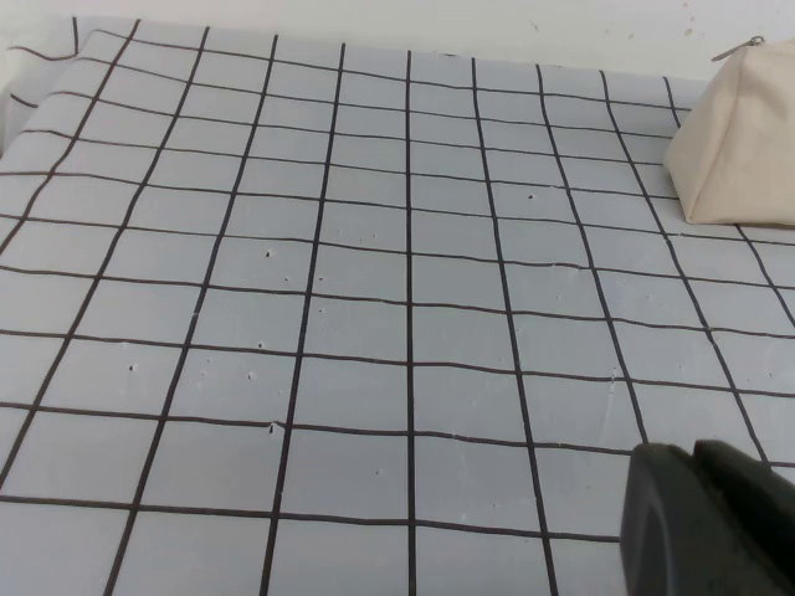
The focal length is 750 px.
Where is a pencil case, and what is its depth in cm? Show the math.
Pixel: (739, 138)
Edge pixels: (729, 57), (729, 224)
Apparent size = 224 − 57 = 167 px
Real size ≈ 10.9 cm
Distance from the camera = focal length × real size / apparent size = 750 × 10.9 / 167 = 49.0 cm
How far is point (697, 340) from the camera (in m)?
0.431
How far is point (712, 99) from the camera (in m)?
0.484
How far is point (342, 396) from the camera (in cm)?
37.1
